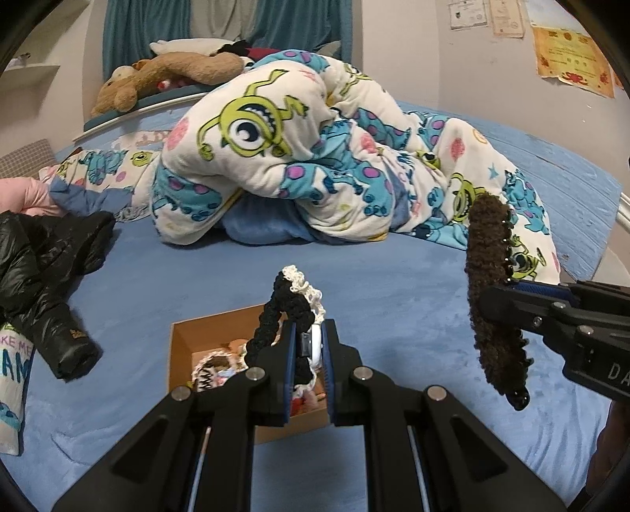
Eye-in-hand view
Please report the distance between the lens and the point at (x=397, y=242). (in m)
0.627
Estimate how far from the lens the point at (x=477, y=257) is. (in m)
0.119
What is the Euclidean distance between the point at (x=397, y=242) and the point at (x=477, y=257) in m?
0.530
